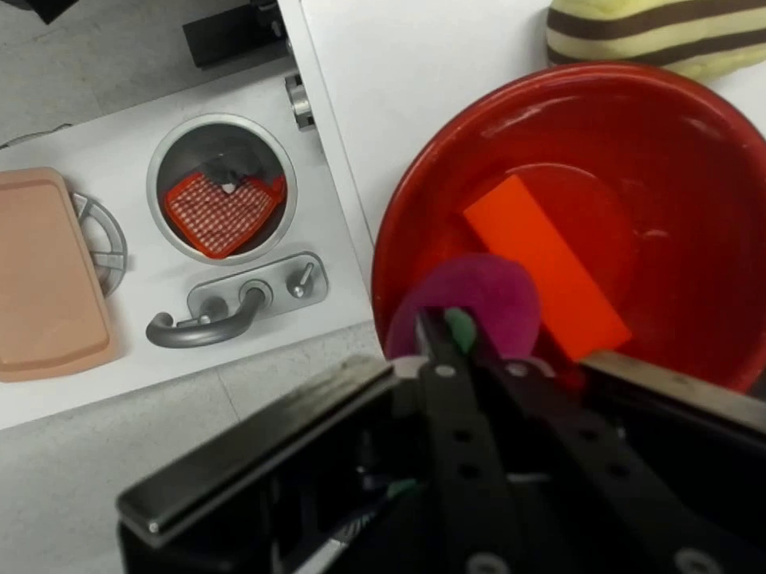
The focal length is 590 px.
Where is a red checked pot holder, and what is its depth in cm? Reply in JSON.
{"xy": [222, 211], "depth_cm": 64.7}
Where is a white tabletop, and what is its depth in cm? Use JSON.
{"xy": [397, 80], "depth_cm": 25.1}
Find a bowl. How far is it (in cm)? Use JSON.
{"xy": [708, 254], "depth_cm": 23.7}
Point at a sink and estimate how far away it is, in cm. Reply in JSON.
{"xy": [183, 155], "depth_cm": 63.9}
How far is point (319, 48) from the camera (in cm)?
24.7
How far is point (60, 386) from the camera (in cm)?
67.4
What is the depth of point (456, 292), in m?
0.18
